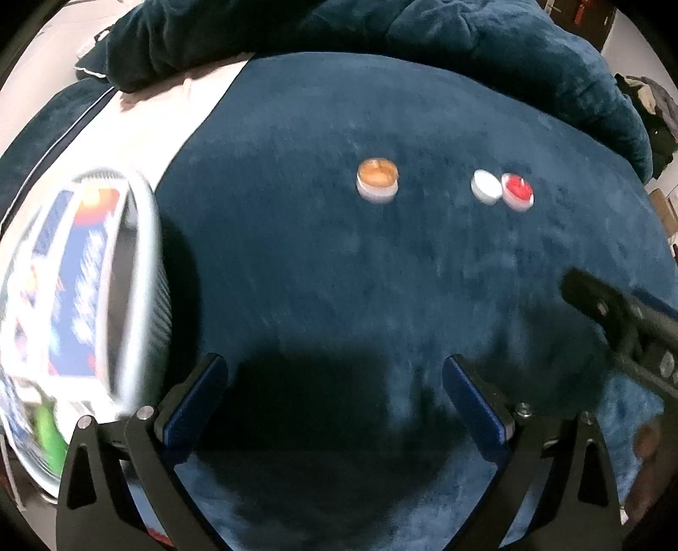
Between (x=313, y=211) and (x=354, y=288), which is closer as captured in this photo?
(x=354, y=288)

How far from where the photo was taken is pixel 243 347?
13.8 cm

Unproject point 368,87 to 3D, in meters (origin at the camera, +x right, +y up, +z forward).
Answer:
(0.036, 0.238, 0.253)

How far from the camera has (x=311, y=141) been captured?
0.207m

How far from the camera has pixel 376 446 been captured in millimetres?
119

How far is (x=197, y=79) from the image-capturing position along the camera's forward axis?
277 mm

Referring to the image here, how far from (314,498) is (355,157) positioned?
0.796 ft

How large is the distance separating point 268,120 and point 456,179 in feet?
0.623

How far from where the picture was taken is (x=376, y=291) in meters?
0.153

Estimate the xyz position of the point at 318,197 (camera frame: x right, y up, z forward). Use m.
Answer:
(-0.015, 0.060, 0.180)

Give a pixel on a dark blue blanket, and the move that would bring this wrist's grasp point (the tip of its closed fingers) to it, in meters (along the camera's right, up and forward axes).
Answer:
[339,263], offset (0.001, 0.046, 0.029)

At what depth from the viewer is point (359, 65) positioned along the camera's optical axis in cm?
28.3

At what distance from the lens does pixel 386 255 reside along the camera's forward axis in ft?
0.533

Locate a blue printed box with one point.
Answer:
(76, 288)

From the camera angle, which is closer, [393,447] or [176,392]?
[176,392]

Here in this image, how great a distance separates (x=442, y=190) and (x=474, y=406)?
0.537 ft

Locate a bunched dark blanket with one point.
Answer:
(339, 30)

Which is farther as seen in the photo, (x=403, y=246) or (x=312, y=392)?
(x=403, y=246)

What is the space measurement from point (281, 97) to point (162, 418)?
314mm

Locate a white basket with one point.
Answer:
(140, 296)

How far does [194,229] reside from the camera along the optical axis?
168 mm
